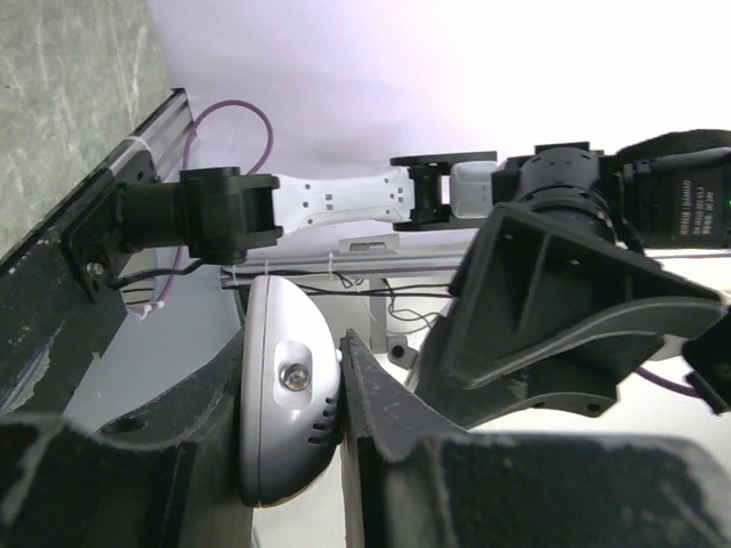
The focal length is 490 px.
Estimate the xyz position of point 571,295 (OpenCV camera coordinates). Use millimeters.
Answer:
(87, 9, 216)

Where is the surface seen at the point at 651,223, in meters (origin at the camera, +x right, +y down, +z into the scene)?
(0.157, -0.028, 0.284)

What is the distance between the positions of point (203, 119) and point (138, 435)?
0.705 m

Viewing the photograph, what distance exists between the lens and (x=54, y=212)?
14.91 inches

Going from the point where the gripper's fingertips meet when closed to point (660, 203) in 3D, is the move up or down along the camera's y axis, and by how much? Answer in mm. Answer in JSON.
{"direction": "up", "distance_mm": 56}

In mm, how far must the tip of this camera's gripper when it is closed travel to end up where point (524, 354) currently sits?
90

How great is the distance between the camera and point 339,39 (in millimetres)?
641

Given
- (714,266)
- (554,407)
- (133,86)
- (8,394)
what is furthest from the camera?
(714,266)

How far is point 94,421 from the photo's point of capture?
400mm

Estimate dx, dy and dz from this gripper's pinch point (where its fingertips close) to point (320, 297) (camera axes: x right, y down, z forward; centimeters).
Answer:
(-6.2, 2.2, 71.2)

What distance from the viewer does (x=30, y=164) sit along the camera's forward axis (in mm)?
340

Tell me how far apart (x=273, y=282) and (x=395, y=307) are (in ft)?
2.614

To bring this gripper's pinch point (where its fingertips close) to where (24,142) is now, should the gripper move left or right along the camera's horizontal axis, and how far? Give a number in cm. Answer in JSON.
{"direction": "left", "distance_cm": 22.7}

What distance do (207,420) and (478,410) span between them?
175 millimetres

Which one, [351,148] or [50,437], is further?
[351,148]

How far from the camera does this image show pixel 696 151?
279mm

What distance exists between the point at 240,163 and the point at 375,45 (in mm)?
259

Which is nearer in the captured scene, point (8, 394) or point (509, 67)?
point (8, 394)

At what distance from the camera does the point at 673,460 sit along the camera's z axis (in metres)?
0.035

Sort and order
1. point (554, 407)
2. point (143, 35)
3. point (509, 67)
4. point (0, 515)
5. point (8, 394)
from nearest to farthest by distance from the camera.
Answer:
point (0, 515) → point (554, 407) → point (8, 394) → point (143, 35) → point (509, 67)

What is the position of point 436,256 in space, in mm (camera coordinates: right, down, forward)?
(117, -30, 837)

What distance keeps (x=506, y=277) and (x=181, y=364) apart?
510 millimetres

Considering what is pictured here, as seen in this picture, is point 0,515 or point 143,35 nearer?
point 0,515

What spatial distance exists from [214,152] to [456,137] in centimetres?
35.9

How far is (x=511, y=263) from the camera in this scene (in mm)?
217

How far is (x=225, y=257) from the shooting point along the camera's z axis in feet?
1.453

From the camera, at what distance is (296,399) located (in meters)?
0.089
